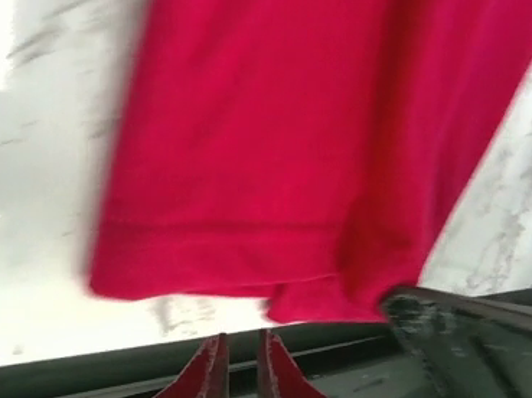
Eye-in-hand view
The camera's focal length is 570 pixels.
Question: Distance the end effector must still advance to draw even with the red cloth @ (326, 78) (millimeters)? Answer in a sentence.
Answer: Ignoring sideways offset, the red cloth @ (326, 78) is ahead of the fingertips along the gripper's axis by 94 mm.

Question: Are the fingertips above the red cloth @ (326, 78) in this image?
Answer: No.

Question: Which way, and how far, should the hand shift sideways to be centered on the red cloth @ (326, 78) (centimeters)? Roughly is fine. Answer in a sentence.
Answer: I need to move sideways to line up with the red cloth @ (326, 78), and the move is 3 cm to the right.

